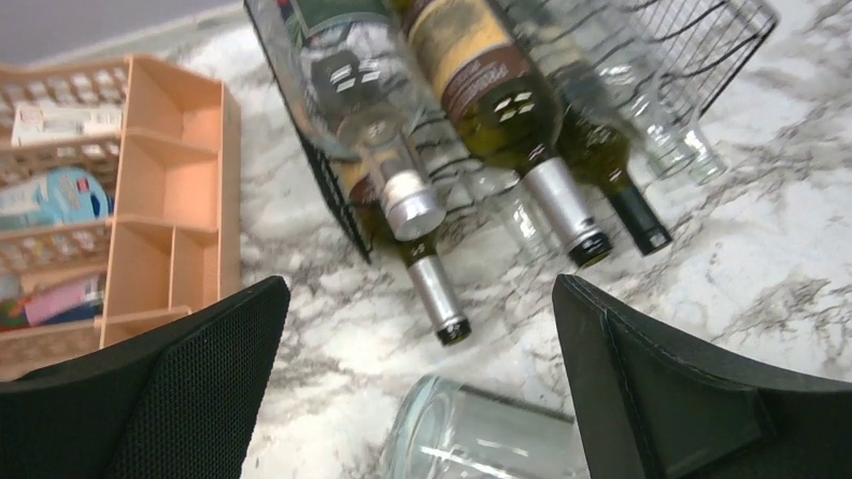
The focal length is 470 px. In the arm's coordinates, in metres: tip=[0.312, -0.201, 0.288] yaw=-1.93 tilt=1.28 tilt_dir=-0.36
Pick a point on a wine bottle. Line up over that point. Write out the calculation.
Wine bottle: at (416, 252)
Spot straight below the gripper: (429, 373)
Error right in the image: about -0.010 m
Error up in the image: about 0.088 m
Image right, in the arm's axes = (cos(yaw), sin(yaw)) = (cos(-1.93), sin(-1.93)) = (-0.352, -0.936)
Image up, in the arm's axes = (-sin(yaw), cos(yaw)) = (0.936, -0.352)
Move = error right * image right + error up * image up = -0.010 * (-0.352, -0.936) + 0.088 * (0.936, -0.352) = (0.086, -0.022) m
Target = tip + move = (0.312, -0.201) + (0.086, -0.022) = (0.398, -0.223) m
Distance to move = sqrt(0.086^2 + (-0.022)^2) = 0.089 m
Already lined up (within 0.02 m)? 0.089 >= 0.02, so no
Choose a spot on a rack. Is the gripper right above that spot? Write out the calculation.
Rack: at (164, 164)
Spot straight below the gripper: (429, 373)
Error right in the image: about -0.250 m
Error up in the image: about 0.184 m
Image right, in the arm's axes = (cos(yaw), sin(yaw)) = (cos(-1.93), sin(-1.93)) = (-0.352, -0.936)
Image up, in the arm's axes = (-sin(yaw), cos(yaw)) = (0.936, -0.352)
Move = error right * image right + error up * image up = -0.250 * (-0.352, -0.936) + 0.184 * (0.936, -0.352) = (0.260, 0.169) m
Target = tip + move = (0.312, -0.201) + (0.260, 0.169) = (0.572, -0.032) m
Distance to move = sqrt(0.260^2 + 0.169^2) = 0.310 m
Lined up (within 0.02 m)? 0.310 >= 0.02, so no
